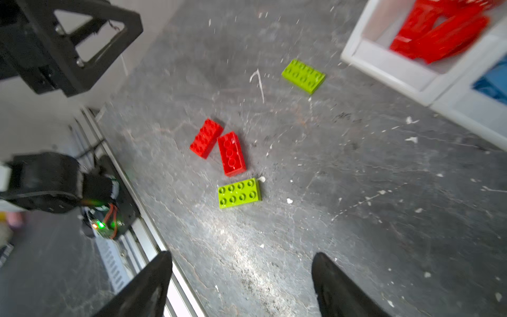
How far is the green brick at x=300, y=74 from where the picture was taken?
=> ~28.9 cm
How much length does the green brick at x=300, y=74 have?
=> ~6.4 cm
